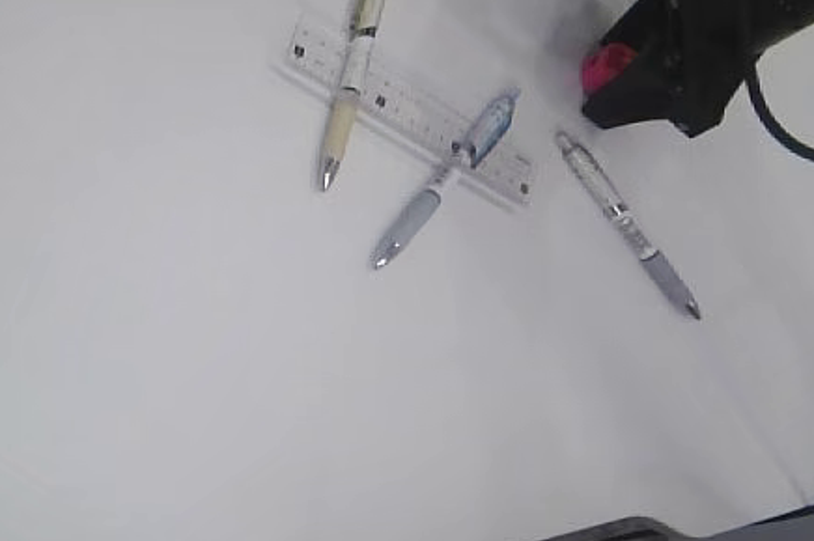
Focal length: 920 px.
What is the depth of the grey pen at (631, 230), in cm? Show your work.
Actual size ≈ 15.1 cm
Endpoints: (559, 131), (695, 318)
Apparent size = √((695 − 559)² + (318 − 131)²) = 231 px
Depth = focal length × actual size ÷ apparent size = 920 × 15.1 ÷ 231 = 60.1 cm
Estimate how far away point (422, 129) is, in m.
0.506
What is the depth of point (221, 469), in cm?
42.6
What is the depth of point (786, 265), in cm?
65.9
